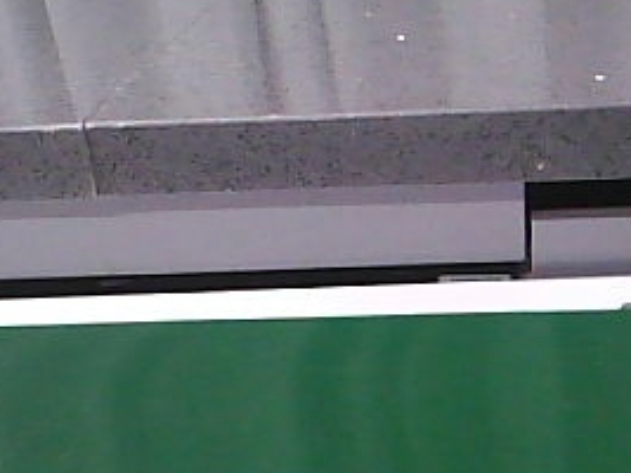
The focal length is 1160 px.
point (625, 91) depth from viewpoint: 58 cm
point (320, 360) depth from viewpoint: 40 cm
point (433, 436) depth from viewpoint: 35 cm
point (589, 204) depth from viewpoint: 60 cm
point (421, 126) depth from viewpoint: 58 cm
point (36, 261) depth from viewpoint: 64 cm
